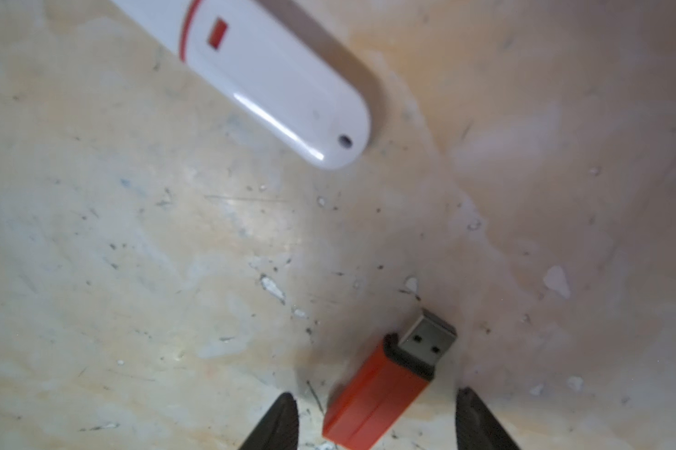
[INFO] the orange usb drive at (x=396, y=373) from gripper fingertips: 1.6 centimetres.
